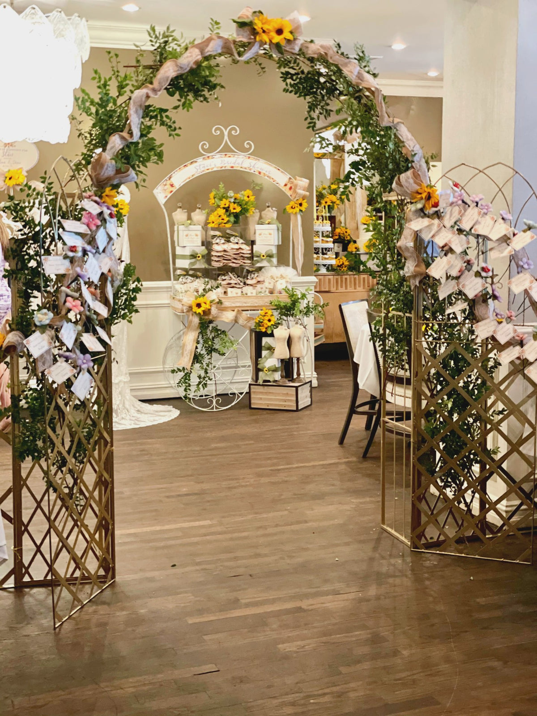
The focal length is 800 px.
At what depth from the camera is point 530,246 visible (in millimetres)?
3734

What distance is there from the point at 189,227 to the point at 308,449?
7.29 feet

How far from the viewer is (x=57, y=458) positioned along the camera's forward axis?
310 centimetres

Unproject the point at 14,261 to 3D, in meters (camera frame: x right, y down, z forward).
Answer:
(-0.91, -0.35, 2.86)

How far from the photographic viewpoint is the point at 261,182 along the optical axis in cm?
682

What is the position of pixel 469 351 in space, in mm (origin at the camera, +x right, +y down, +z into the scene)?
(831, -27, 3316)

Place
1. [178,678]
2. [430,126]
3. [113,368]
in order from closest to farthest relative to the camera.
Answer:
[178,678], [113,368], [430,126]

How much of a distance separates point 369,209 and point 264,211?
3.16 m

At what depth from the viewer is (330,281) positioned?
348 inches

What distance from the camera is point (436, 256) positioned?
3.38 m

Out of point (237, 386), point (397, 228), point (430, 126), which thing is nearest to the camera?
point (397, 228)

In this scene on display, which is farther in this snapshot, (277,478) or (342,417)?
(342,417)

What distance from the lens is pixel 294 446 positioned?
521cm

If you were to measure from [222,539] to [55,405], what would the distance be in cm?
112

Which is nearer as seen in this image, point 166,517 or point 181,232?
point 166,517

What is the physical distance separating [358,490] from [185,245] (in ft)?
9.41

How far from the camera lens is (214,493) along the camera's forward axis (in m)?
4.27

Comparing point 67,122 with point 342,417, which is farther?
point 342,417

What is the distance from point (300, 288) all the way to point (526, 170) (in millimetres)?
3555

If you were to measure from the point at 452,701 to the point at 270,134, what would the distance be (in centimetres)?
546

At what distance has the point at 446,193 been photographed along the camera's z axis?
10.4 ft

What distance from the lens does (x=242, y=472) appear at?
15.3 ft

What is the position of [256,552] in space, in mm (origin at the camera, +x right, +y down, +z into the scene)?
(-52, 845, 3480)
